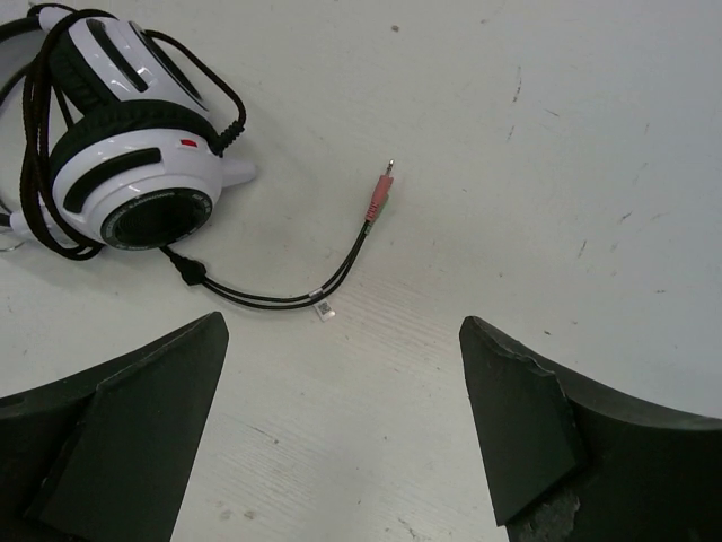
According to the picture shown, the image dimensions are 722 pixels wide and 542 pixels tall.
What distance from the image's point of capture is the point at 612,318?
313 mm

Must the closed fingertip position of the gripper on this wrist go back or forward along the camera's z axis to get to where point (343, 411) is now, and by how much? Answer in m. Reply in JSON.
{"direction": "forward", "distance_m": 0.148}

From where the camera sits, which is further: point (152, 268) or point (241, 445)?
point (152, 268)

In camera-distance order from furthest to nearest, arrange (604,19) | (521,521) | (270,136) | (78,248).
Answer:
(604,19) → (270,136) → (78,248) → (521,521)

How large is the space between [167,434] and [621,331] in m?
0.31

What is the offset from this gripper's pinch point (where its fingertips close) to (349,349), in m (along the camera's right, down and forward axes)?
(-0.002, 0.033, 0.156)

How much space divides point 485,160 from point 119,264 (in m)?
0.28

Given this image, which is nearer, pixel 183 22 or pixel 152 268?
pixel 152 268

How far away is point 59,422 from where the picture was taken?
0.07 meters

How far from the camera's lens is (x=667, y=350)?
309 millimetres

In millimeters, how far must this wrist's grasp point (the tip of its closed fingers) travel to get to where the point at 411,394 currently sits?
168

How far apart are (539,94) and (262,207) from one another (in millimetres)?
234

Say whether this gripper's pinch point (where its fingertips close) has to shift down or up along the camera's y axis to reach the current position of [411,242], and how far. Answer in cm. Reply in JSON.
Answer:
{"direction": "up", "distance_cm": 4.2}

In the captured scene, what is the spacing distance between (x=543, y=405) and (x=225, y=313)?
257 millimetres

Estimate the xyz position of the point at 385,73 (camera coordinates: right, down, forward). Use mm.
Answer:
(19, -161, 348)

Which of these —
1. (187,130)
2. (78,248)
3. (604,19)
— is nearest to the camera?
(187,130)

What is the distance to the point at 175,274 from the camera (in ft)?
1.03

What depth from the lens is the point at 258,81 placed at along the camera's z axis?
344mm

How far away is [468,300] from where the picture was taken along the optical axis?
0.31 m

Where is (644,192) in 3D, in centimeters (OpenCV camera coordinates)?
(21.5, -6.5, 33.2)

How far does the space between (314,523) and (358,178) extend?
239 millimetres

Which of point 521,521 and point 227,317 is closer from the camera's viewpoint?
point 521,521

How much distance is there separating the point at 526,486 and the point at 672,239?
1.016ft

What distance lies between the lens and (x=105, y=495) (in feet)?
0.26

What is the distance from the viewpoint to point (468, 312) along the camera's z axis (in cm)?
31.2

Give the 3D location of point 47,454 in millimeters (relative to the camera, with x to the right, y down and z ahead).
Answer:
(-45, 26, 63)

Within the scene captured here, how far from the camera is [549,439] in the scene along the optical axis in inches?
3.39
